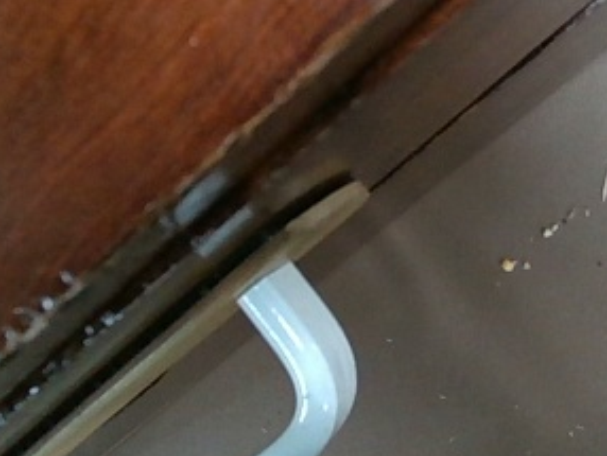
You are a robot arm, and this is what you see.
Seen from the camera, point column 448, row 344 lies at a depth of 297 mm.
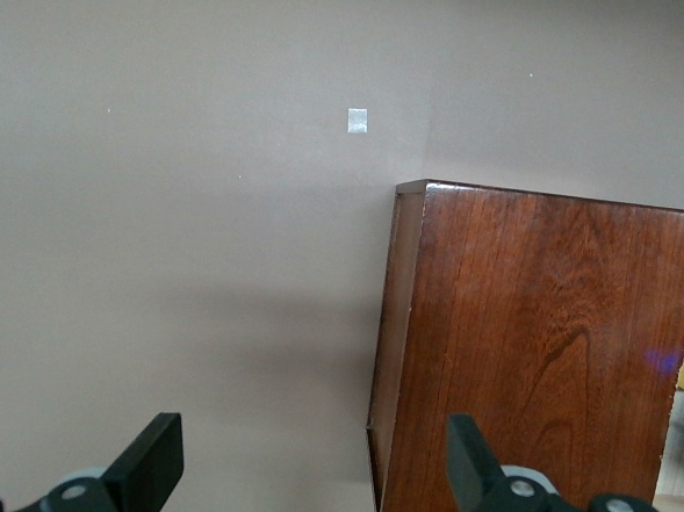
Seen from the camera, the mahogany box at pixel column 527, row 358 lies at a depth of 400 mm.
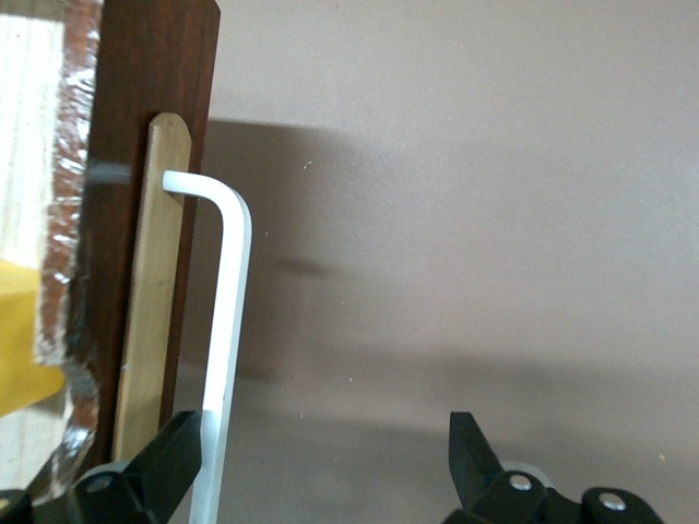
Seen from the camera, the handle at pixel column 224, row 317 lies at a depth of 150 mm.
